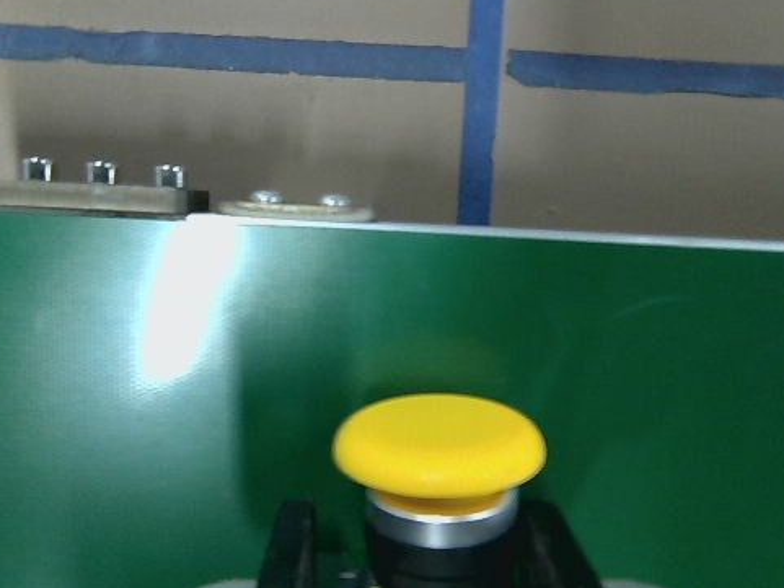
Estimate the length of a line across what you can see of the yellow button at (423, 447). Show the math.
Real size ≈ 4.2 cm
Opposite edges: (333, 447), (545, 447)
Size in pixels = 545 - 333 = 212 px
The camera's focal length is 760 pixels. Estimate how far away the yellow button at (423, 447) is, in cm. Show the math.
Depth = focal length · real size / size in pixels = 760 · 4.2 / 212 = 15.1 cm
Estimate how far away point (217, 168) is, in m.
0.226
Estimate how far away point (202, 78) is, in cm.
22.4
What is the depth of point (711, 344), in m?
0.163
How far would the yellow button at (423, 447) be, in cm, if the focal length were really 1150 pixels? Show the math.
Depth = focal length · real size / size in pixels = 1150 · 4.2 / 212 = 22.8 cm
